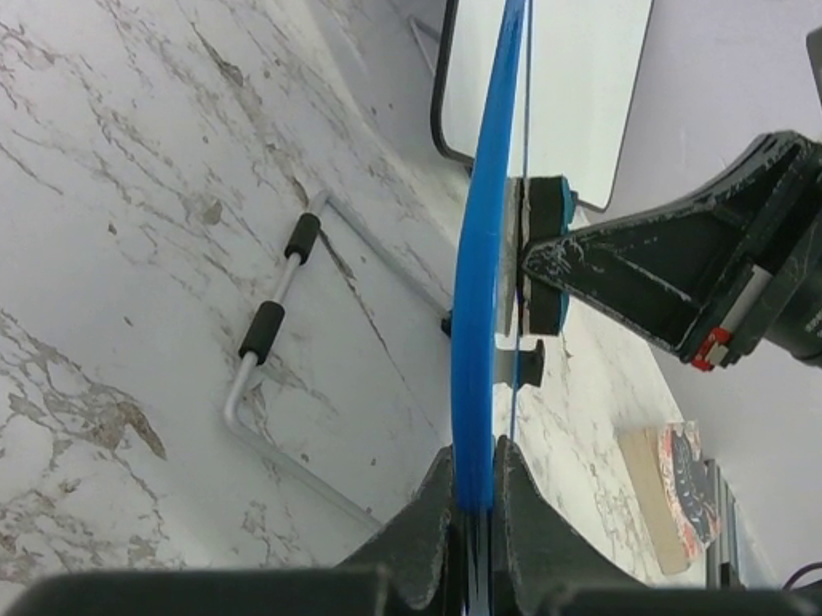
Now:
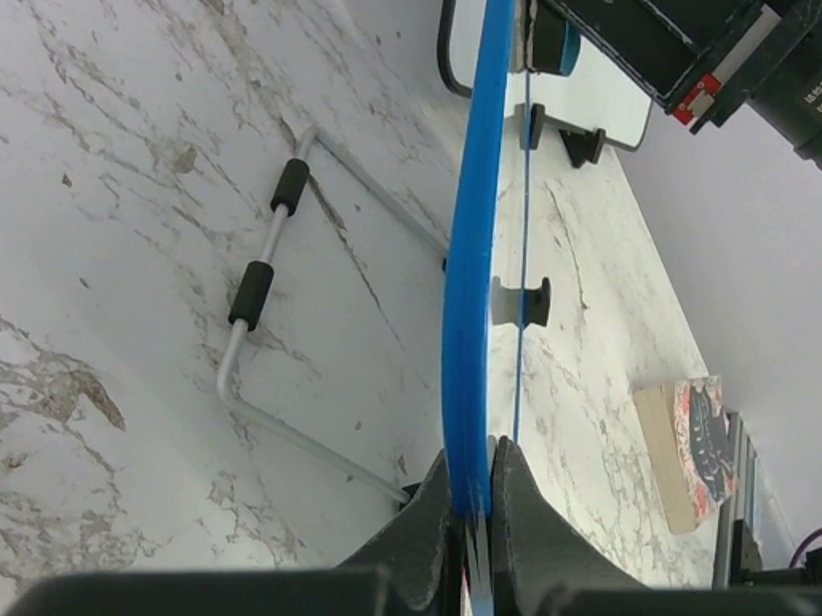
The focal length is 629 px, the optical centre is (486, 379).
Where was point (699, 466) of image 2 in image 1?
[685, 508]
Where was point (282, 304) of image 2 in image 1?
[300, 346]
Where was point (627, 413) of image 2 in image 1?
[614, 457]
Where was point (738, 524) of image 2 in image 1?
[724, 567]
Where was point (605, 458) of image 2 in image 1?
[597, 500]
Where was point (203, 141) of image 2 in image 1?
[228, 196]
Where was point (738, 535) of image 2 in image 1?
[725, 577]
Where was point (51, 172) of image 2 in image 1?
[99, 220]
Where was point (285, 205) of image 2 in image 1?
[298, 254]
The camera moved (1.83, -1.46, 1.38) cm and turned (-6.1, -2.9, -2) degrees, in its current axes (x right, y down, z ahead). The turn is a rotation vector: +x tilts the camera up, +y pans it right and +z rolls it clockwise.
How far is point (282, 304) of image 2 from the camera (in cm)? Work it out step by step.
Same point in image 1: (300, 346)
Lens distortion: small
Corrected for the turn = (300, 346) rotated by (6.1, 2.9, 2) degrees = (335, 273)
Parallax in x = 335 - 282 = 53 px
Pixels from centre = 335 - 486 = -151 px
Depth = (focal length × move right - pixels from centre × move ahead) / parallax = (629 × 1.83 - (-151) × 1.38) / 53 = (1151.07 - (-208.38)) / 53 = 1359.45 / 53 = 25.7 cm
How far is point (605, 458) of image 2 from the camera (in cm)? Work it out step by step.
Same point in image 1: (597, 500)
Lens distortion: small
Corrected for the turn = (597, 500) rotated by (6.1, 2.9, 2) degrees = (625, 437)
Parallax in y = 437 - 458 = -21 px
Pixels from centre = 437 - 379 = 58 px
Depth = (focal length × move down - pixels from centre × move ahead) / parallax = (629 × (-1.46) - 58 × 1.38) / (-21) = (-918.34 - 80.04) / (-21) = -998.38 / (-21) = 47.5 cm
